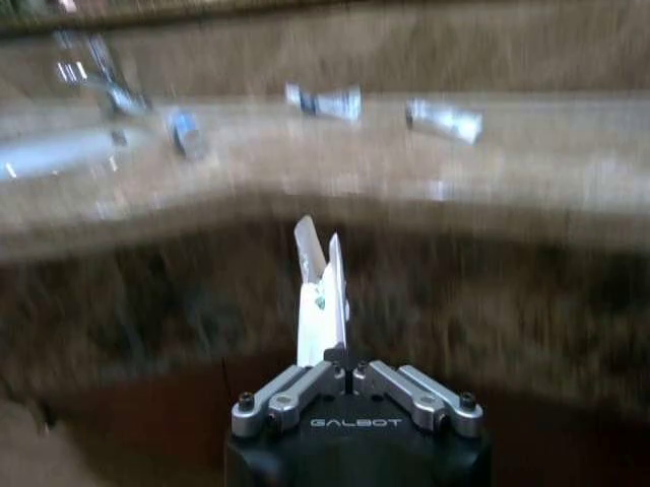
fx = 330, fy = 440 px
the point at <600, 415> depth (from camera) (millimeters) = 395
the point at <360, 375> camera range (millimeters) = 164
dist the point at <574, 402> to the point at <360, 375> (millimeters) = 369
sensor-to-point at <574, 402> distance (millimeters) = 389
